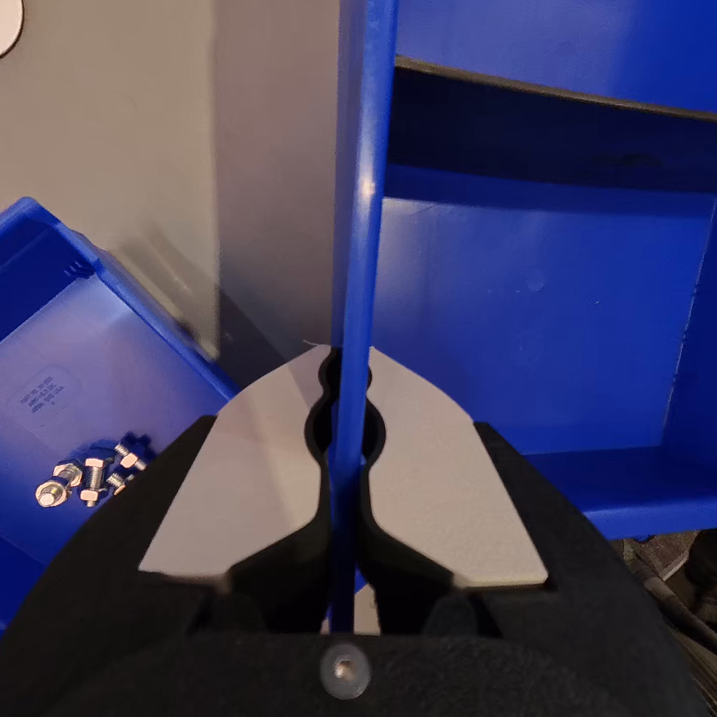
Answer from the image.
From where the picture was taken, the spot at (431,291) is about 18 centimetres away.
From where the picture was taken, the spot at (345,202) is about 10 centimetres away.
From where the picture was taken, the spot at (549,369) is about 20 centimetres away.
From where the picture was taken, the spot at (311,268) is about 29 centimetres away.
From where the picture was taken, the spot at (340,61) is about 14 centimetres away.
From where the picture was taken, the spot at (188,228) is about 27 centimetres away.
